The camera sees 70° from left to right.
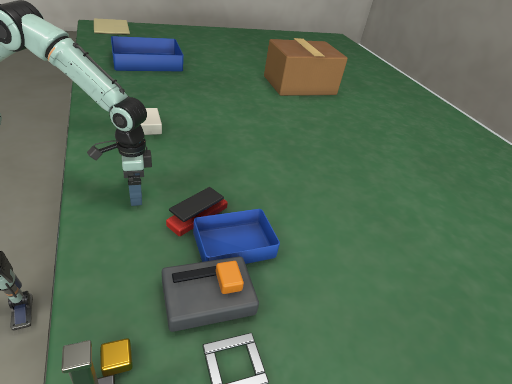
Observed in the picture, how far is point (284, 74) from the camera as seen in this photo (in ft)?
5.139

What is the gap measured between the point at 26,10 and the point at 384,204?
1.040 m

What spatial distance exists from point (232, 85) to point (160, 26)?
2.813ft

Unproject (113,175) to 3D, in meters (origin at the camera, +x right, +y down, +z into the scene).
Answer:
(-0.407, -0.047, 1.040)

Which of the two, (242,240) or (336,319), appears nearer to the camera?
(336,319)

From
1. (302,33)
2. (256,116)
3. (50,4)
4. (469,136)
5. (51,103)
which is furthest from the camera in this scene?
(50,4)

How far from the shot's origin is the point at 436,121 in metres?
1.656

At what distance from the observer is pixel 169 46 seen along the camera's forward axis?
1814mm

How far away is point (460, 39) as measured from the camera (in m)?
4.026

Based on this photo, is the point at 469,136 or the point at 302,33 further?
the point at 302,33

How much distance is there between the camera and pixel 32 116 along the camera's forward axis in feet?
9.081

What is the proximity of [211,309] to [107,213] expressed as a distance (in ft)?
1.321

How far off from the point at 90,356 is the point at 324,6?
553.9 cm

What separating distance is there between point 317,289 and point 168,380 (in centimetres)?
36.8

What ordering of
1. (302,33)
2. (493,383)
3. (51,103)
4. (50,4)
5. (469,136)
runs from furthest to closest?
(50,4) → (51,103) → (302,33) → (469,136) → (493,383)

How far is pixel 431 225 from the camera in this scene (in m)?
1.068

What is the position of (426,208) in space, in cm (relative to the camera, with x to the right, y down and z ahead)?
(52.9, 5.1, 112.9)

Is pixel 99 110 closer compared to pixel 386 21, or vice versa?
pixel 99 110

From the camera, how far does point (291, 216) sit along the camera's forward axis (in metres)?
1.011

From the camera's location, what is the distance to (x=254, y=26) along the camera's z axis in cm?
496.9

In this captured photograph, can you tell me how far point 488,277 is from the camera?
0.936 m

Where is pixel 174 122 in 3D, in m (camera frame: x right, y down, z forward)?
(-0.295, -0.252, 1.318)

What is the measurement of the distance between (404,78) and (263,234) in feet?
5.182
